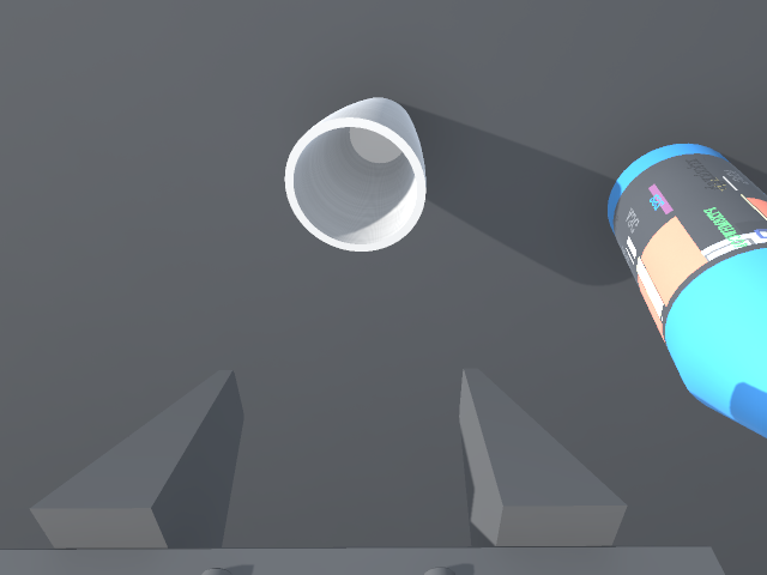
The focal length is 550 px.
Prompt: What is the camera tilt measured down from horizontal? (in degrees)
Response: 56 degrees

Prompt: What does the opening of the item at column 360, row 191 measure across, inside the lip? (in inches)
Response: 2.1 inches

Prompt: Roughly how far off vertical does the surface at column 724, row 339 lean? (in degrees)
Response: 28 degrees

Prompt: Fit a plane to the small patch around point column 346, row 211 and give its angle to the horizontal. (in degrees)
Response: 82 degrees

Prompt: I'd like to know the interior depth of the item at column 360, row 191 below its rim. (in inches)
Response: 2.9 inches

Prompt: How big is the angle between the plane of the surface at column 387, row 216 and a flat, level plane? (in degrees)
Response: 83 degrees

